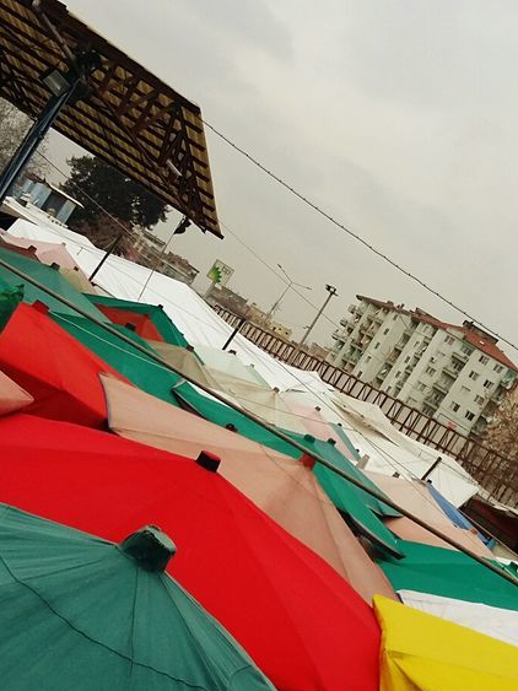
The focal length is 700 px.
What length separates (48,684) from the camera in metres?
1.87

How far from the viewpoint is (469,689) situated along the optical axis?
12.5 ft

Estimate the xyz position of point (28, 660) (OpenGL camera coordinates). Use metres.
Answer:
(-0.60, -0.85, -1.91)

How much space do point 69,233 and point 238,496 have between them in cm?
2334

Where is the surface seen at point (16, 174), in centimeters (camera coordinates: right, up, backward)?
(-374, 263, -1192)

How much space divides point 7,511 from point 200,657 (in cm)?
103

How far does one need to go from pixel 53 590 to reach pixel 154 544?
1.34 feet

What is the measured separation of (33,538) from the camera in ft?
8.18

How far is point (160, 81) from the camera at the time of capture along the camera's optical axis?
337 inches

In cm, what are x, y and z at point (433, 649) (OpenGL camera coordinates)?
(113, -196, -427)

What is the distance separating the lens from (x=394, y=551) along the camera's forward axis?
8.41m

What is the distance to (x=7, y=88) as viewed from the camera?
15856mm

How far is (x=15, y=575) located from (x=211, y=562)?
6.99 feet

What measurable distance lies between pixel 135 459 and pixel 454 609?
3.77 metres

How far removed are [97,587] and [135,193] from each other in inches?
1898

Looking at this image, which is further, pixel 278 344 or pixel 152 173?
pixel 278 344

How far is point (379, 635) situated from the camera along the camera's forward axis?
14.9 feet

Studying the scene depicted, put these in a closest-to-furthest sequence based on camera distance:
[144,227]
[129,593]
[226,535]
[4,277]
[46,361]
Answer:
[129,593] < [226,535] < [46,361] < [4,277] < [144,227]

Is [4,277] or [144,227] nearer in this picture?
[4,277]

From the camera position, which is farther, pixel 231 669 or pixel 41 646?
pixel 231 669

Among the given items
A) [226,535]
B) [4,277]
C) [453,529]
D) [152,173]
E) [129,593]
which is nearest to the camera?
[129,593]

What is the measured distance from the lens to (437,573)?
8072mm

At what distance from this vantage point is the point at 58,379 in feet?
21.8
